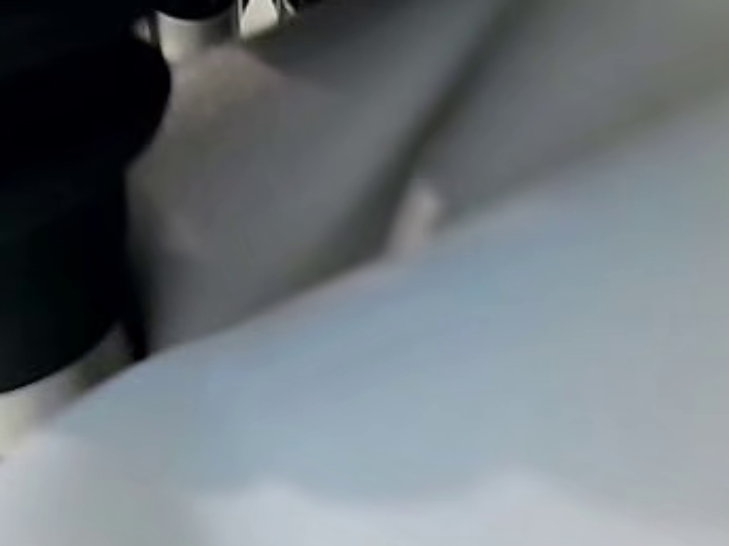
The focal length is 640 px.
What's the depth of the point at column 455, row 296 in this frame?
about 93 mm
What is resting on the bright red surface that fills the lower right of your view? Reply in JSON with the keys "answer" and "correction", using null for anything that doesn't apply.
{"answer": null, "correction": "The surface at the lower right is pale blue, not bright red, and nothing can be clearly seen resting on it."}
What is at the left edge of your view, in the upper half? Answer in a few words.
A dark black object with rounded edges
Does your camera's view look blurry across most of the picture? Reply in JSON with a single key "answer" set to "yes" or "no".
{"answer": "yes"}
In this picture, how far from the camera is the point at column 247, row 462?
about 87 mm
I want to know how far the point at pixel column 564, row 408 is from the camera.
about 89 mm
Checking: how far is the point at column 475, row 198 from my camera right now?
about 107 mm
